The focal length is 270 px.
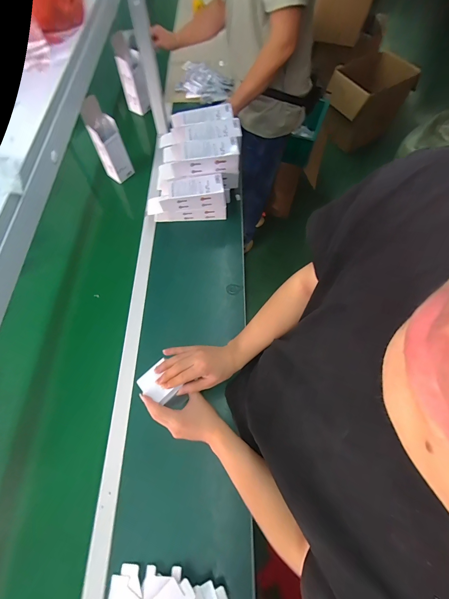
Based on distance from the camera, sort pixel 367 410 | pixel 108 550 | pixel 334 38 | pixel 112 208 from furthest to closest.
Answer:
pixel 334 38 → pixel 112 208 → pixel 108 550 → pixel 367 410

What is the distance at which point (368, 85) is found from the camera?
163.2 cm

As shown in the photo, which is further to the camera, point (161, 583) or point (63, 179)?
point (63, 179)

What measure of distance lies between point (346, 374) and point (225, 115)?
2.644ft

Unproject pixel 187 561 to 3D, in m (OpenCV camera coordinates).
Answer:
(-0.075, 0.538, 0.553)

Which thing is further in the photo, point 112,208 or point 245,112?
point 112,208

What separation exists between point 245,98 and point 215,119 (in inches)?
14.89

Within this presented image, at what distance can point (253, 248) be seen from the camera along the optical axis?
5.867 feet

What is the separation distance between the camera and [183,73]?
116.3cm

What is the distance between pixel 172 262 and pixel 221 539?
75.5cm

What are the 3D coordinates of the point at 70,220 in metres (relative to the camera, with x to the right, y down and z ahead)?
(-0.654, -0.335, 1.141)

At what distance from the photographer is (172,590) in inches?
20.09

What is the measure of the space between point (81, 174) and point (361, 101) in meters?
1.74

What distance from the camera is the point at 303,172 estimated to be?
1.46m

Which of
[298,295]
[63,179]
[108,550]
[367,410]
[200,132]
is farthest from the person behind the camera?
[63,179]

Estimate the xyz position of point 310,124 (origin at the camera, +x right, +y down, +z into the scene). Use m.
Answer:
(0.463, -0.940, 1.442)

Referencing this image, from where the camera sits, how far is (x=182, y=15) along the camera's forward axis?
1260 millimetres

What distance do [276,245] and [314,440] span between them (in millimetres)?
1625

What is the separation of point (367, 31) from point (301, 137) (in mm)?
1340

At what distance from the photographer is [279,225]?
176.7cm

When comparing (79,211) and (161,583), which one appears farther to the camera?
(79,211)

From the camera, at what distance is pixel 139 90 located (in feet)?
3.49

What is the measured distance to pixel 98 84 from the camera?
3.302 ft
